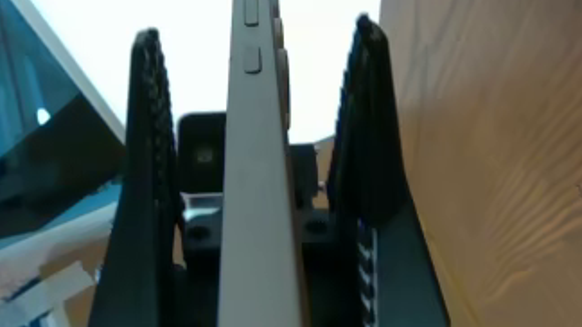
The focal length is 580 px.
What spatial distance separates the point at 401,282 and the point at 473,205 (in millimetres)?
565

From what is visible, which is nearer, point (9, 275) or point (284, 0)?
point (284, 0)

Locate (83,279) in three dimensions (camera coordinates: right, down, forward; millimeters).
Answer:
(-301, 168, 820)

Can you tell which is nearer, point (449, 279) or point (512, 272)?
point (512, 272)

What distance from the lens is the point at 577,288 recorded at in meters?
0.513

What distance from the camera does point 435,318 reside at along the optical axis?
5.34 inches

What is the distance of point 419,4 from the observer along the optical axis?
1.978 feet

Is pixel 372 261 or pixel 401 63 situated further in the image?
pixel 401 63

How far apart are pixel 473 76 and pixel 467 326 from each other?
421 millimetres

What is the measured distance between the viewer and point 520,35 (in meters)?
0.452

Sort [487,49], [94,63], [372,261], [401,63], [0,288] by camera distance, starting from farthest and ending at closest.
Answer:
[0,288]
[401,63]
[94,63]
[487,49]
[372,261]

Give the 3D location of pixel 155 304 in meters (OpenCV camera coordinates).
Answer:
(-0.031, 0.032, 0.130)

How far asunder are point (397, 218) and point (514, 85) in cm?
39.3

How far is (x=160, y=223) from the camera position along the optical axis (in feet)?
0.452

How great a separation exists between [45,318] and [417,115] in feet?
1.906

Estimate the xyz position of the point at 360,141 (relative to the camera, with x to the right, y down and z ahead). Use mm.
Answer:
(17, -6, 149)

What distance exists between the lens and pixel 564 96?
427 millimetres

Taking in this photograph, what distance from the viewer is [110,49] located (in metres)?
0.593

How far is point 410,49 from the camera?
0.672m

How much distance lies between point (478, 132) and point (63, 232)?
60.2 centimetres

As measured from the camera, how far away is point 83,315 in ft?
2.624

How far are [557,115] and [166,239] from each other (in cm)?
38.3

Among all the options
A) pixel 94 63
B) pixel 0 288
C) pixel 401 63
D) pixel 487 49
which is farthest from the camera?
pixel 0 288
